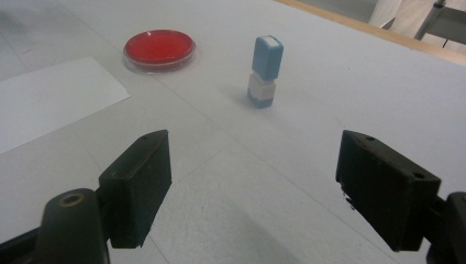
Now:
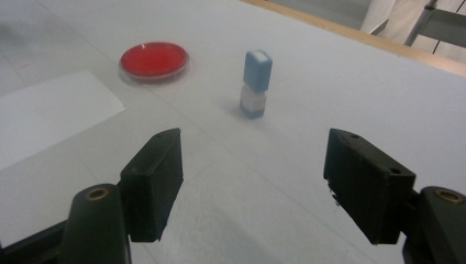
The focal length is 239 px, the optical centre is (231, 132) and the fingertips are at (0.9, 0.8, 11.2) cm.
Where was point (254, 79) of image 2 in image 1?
[263, 65]
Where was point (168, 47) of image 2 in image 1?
[174, 35]
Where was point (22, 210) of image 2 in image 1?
[22, 195]
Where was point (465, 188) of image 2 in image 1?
out of view
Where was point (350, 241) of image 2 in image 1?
[364, 235]
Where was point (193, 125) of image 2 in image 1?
[200, 114]
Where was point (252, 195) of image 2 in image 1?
[260, 185]
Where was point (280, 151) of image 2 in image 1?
[290, 141]
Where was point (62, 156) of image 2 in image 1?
[63, 142]
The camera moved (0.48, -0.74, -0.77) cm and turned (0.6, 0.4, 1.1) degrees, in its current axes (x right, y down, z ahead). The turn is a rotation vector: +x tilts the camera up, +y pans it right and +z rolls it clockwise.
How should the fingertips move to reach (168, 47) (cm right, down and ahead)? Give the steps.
Match in image 1: (174, 35)
Lens distortion: small
Without the rotation = (174, 35) rotated by (-0.6, -0.4, -1.1) degrees = (171, 39)
Shift in y = 39 - 47 = -8 px, too small to triangulate
Depth by eye ≈ 29.8 cm
Right of the camera = (x - centre x) × depth / focal length = (168 - 231) × 29.8 / 239 = -7.9 cm
Down from the camera = (y - centre y) × depth / focal length = (47 - 132) × 29.8 / 239 = -10.6 cm
Offset = (right, down, depth) - fingertips = (-7.9, -10.6, 29.8) - (0.9, 0.8, 11.2) = (-8.8, -11.4, 18.6) cm
Between the fingers? no
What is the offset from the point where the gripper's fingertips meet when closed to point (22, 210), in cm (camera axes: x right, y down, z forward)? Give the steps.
Match in image 1: (22, 195)
Lens distortion: small
Without the rotation = (22, 195) rotated by (-0.6, -0.4, -1.1) degrees = (20, 202)
Shift in y = 202 - 210 = -8 px, too small to triangulate
Depth by eye ≈ 15.8 cm
Right of the camera ≈ -14.0 cm
Down from the camera ≈ 5.2 cm
Offset = (right, down, depth) - fingertips = (-14.0, 5.2, 15.8) - (0.9, 0.8, 11.2) = (-14.9, 4.4, 4.6) cm
Between the fingers? no
